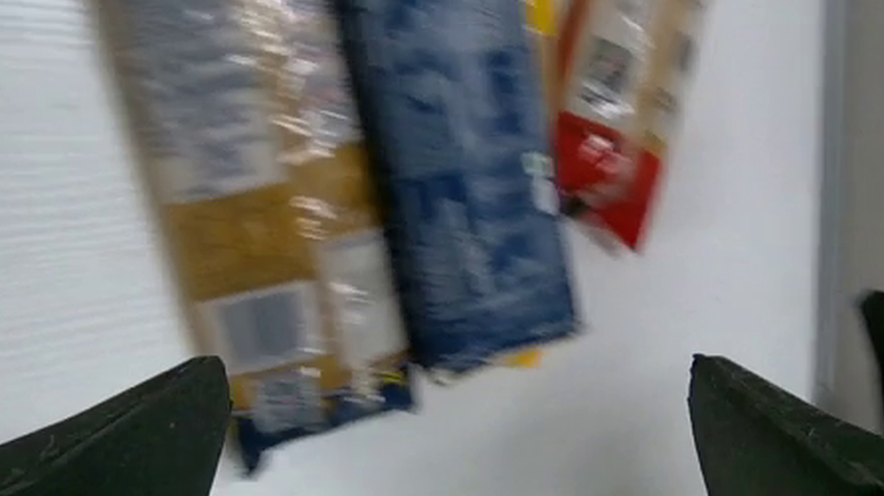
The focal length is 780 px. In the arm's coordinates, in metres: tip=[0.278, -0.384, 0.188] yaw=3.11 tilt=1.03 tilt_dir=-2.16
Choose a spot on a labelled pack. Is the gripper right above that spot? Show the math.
Labelled pack: pixel (442, 58)
Going straight down, the gripper lands at: (151, 309)
Gap right in the picture ≈ 0.084 m
Gap up in the picture ≈ 0.090 m
Picture right, in the arm's axes = (cos(yaw), sin(yaw)) = (cos(3.11), sin(3.11)) = (-1.000, 0.032)
Picture up, in the arm's axes = (-sin(yaw), cos(yaw)) = (-0.032, -1.000)
Move = gap right * picture right + gap up * picture up = 0.084 * (-1.000, 0.032) + 0.090 * (-0.032, -1.000) = (-0.087, -0.087) m
New position = tip + move = (0.278, -0.384) + (-0.087, -0.087) = (0.191, -0.471) m
Distance to move = sqrt((-0.087)^2 + (-0.087)^2) = 0.123 m
Lined up (within 0.02 m)? 0.123 >= 0.02, so no
